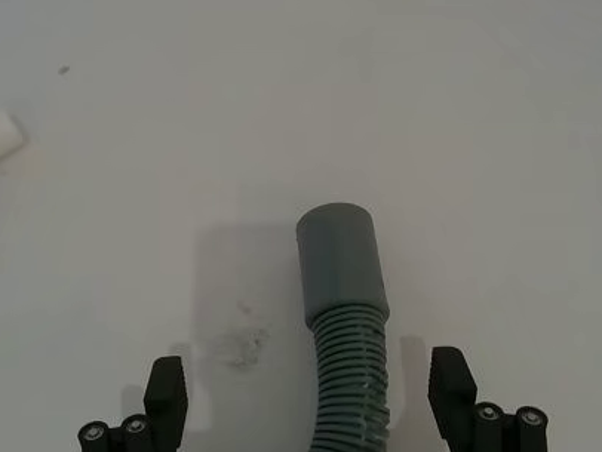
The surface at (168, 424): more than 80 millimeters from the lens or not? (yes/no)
yes
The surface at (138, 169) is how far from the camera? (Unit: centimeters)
roughly 23.5 centimeters
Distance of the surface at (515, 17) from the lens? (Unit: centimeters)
roughly 27.4 centimeters
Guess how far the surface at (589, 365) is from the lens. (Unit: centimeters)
roughly 19.2 centimeters
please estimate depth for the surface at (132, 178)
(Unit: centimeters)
roughly 23.3 centimeters
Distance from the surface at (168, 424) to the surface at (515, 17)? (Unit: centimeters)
roughly 23.6 centimeters
